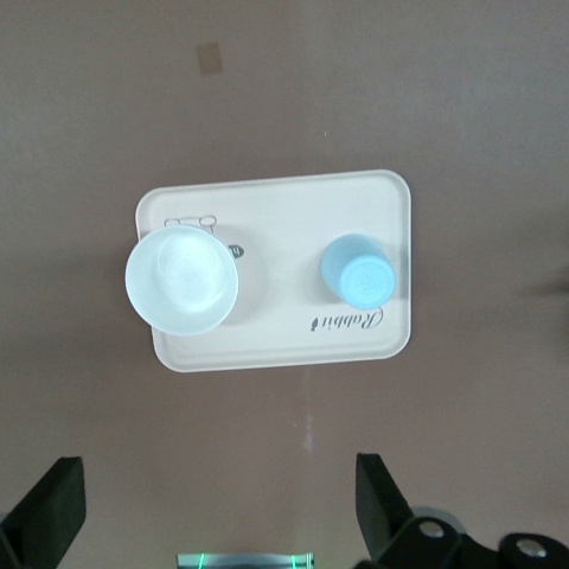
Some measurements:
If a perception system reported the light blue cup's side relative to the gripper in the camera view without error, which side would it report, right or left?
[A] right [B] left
A
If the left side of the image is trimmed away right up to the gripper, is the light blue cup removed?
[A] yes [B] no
B
